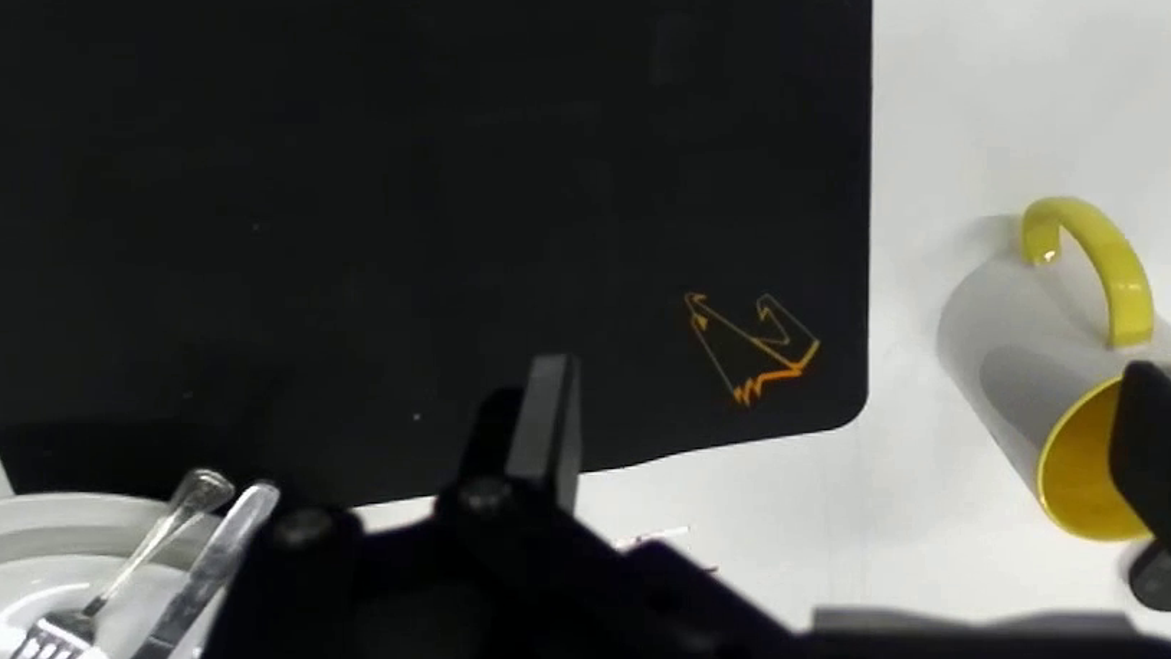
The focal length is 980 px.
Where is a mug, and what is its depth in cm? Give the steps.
Position in the image: (1039, 354)
Opposite edges: (997, 441), (1157, 316)
Apparent size = sqrt((1157 - 997)**2 + (441 - 316)**2) = 203 px
Real size ~ 7.6 cm
Distance = focal length * real size / apparent size = 980 * 7.6 / 203 = 36.7 cm
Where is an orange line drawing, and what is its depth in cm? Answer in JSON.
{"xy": [751, 357], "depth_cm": 43.1}
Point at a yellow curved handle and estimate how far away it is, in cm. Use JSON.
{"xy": [1058, 213], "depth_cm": 37.6}
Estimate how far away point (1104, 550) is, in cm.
51.4
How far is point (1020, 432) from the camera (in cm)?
36.6
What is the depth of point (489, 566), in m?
0.101
